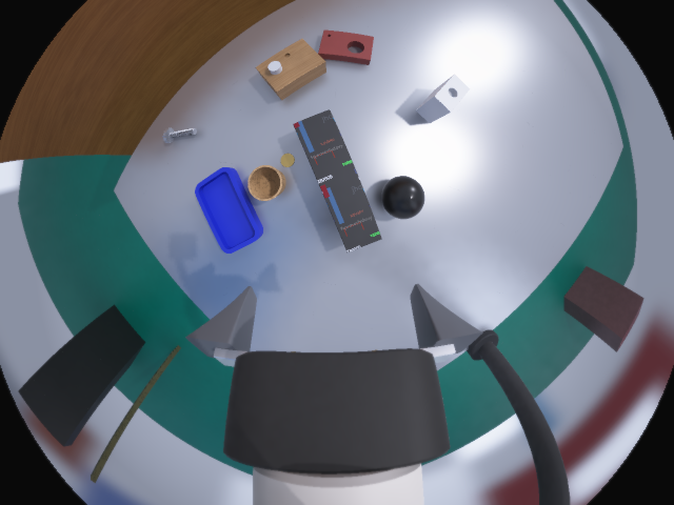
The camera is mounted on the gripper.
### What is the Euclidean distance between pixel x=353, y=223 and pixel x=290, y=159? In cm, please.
14.4

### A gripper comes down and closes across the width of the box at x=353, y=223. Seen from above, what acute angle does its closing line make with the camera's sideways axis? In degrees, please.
17

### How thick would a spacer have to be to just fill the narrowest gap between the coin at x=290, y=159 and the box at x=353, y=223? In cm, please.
2.1

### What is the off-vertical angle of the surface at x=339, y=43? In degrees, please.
90

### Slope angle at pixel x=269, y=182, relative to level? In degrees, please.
0

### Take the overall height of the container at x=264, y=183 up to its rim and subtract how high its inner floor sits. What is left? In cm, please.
4.0

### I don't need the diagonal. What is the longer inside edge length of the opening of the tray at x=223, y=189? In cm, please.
11.8

